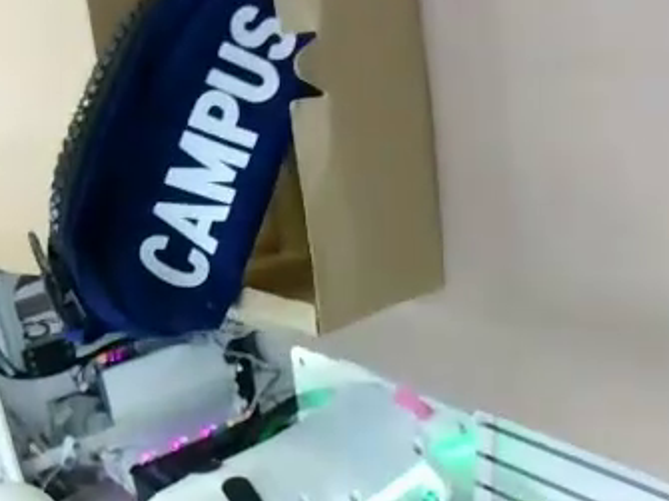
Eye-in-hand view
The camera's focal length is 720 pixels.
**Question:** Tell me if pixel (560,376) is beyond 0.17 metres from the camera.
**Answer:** yes

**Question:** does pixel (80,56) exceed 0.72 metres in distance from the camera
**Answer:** no

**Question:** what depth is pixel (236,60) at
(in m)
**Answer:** 0.366 metres

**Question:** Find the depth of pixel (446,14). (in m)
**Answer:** 0.332 metres

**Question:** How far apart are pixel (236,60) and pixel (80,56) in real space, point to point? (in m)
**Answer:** 0.125 metres

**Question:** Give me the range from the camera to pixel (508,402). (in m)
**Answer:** 0.363 metres

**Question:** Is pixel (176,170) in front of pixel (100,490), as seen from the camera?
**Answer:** yes

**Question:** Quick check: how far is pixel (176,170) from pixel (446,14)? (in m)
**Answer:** 0.153 metres

